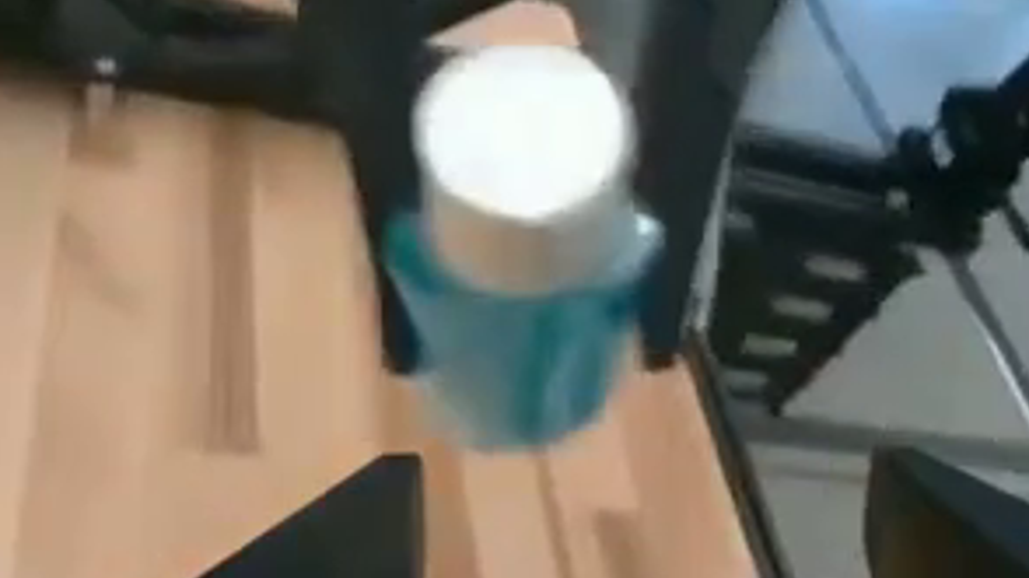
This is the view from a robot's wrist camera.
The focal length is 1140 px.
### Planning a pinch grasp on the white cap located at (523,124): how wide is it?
0.8 inches

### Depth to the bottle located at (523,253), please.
4.8 inches

